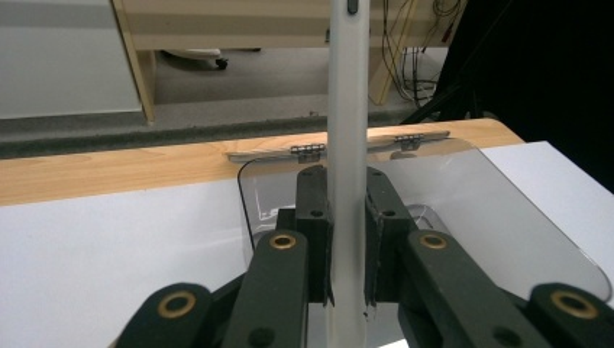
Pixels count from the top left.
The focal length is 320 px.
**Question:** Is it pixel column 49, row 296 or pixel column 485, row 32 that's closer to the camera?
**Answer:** Pixel column 49, row 296 and pixel column 485, row 32 differ in depth, and the closer of them is pixel column 49, row 296.

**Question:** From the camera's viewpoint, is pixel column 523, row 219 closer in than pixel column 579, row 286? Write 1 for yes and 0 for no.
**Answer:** 0

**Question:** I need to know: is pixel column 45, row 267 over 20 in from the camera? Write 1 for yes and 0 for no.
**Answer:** 0

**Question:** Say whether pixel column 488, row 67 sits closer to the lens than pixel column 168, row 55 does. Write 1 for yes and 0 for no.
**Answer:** 1

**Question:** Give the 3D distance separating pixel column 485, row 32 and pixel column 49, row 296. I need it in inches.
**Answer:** The segment joining pixel column 485, row 32 and pixel column 49, row 296 has a length of 55.9 in.

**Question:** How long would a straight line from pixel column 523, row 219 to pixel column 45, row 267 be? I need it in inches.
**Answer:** The 3D distance between pixel column 523, row 219 and pixel column 45, row 267 comes to 16.1 in.

